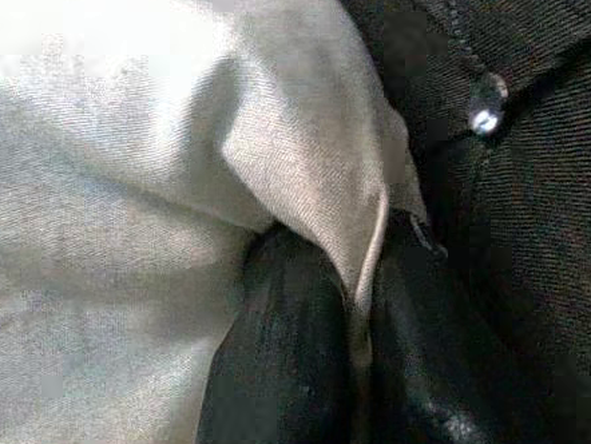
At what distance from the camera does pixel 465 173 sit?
5.65 inches

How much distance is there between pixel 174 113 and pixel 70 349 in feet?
0.156

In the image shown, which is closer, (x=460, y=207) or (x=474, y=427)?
(x=474, y=427)

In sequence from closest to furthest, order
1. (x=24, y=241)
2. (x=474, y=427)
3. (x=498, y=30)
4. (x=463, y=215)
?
(x=474, y=427) → (x=24, y=241) → (x=498, y=30) → (x=463, y=215)

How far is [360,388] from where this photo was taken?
7.3cm

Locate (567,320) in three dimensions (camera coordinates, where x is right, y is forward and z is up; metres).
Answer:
(0.059, 0.118, -0.021)

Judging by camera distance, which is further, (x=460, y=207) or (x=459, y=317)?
(x=460, y=207)

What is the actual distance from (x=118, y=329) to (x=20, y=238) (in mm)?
23

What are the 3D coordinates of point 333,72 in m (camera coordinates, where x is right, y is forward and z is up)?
(0.005, 0.076, 0.021)

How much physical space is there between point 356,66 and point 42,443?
0.080m

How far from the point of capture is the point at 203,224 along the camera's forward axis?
3.26 inches

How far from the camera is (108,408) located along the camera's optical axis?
9.4 centimetres

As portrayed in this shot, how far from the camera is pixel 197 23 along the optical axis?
0.235 feet

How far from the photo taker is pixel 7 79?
0.240ft

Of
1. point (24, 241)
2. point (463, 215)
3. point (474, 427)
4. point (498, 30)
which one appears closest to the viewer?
point (474, 427)

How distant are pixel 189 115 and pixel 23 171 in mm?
27

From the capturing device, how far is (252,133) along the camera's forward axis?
7.2cm

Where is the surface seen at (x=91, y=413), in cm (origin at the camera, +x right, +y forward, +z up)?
(-3.4, 9.4, -3.2)

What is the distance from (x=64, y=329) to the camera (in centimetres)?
9.2

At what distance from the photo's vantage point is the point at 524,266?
128mm

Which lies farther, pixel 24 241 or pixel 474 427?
pixel 24 241

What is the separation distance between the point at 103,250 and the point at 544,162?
0.294 ft
